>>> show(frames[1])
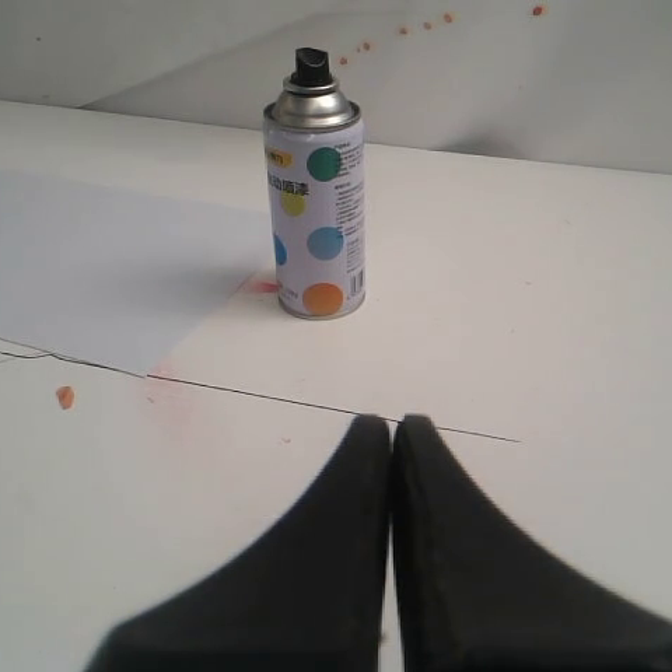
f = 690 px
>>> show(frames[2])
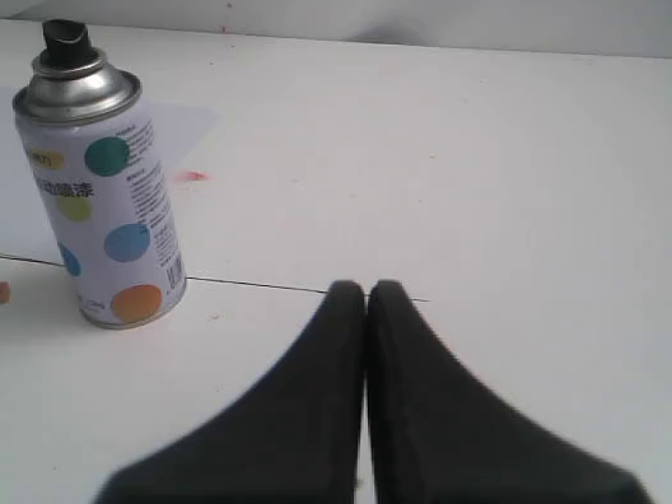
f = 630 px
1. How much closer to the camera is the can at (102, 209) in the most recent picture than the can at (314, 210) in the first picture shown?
10.7 cm.
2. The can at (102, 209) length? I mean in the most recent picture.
17.0 cm.
